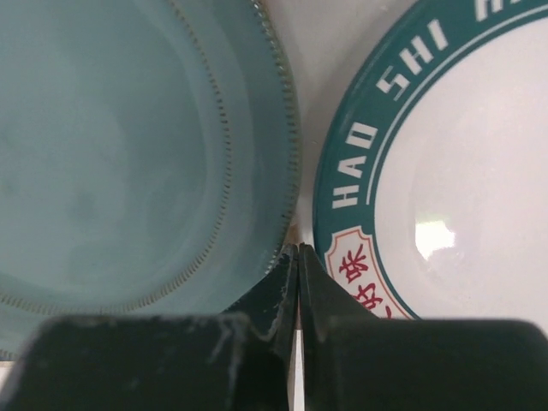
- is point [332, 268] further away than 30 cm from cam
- No.
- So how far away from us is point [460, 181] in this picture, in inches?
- It's roughly 6.3 in from the lens.
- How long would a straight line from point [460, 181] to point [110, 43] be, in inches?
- 6.3 in or so.
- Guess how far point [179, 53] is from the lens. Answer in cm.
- About 14.7 cm from the camera.
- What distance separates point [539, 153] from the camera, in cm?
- That's 15.2 cm.
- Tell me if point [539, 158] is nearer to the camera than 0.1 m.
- No.
